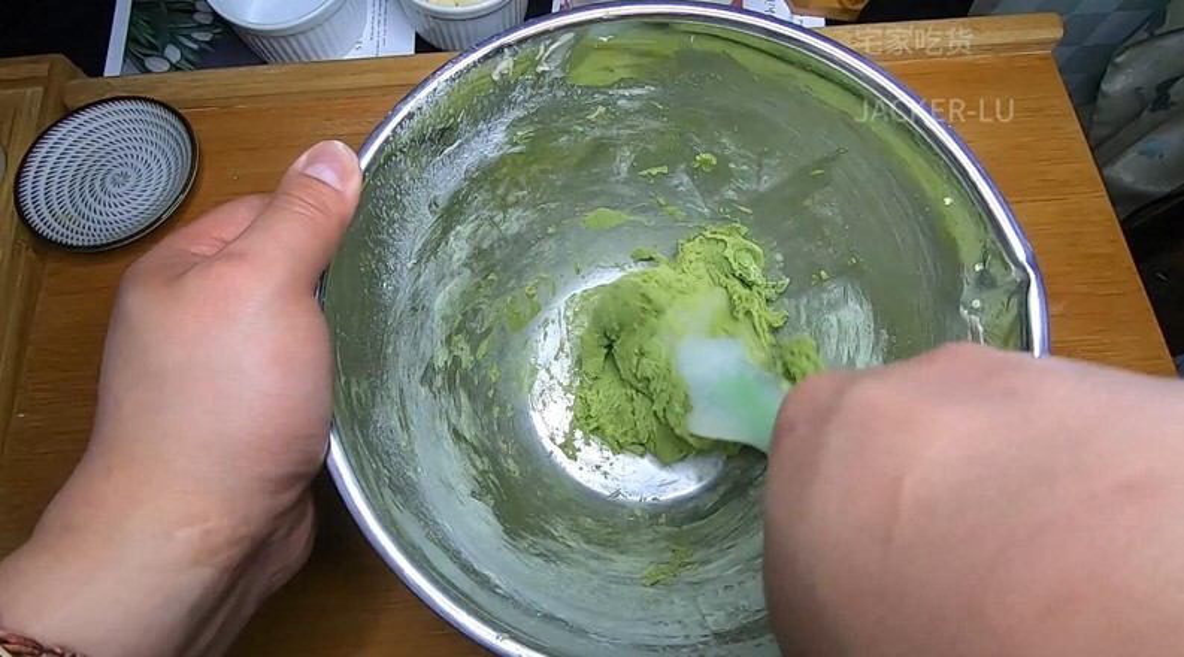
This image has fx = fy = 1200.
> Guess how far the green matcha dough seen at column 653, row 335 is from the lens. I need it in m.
0.418m.
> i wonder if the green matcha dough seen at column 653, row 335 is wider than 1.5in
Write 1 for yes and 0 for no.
1
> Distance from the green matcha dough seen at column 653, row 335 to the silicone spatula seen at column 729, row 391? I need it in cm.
Estimated: 3.9cm.
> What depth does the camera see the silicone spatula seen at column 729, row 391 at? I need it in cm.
Somewhere near 39.2cm.
